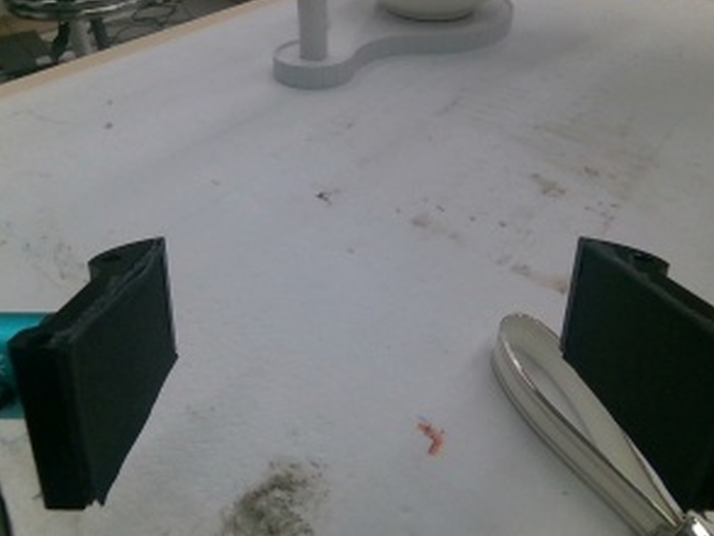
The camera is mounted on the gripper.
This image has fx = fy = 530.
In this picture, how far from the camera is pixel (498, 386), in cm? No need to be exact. Approximately 19 cm.
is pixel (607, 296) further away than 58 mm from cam Yes.
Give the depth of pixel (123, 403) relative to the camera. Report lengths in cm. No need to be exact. Approximately 8 cm.
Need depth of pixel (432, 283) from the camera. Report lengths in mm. Approximately 224 mm.
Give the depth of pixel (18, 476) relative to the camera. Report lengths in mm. Approximately 152 mm.
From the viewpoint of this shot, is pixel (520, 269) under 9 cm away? No.
